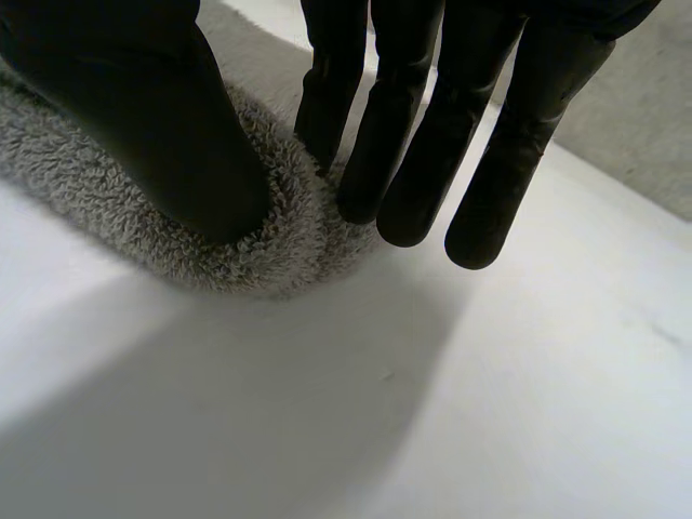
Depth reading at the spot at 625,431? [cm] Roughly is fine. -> 16 cm
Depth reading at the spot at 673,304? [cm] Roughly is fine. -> 28 cm
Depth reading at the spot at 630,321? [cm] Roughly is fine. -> 23 cm
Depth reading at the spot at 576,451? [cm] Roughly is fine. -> 14 cm
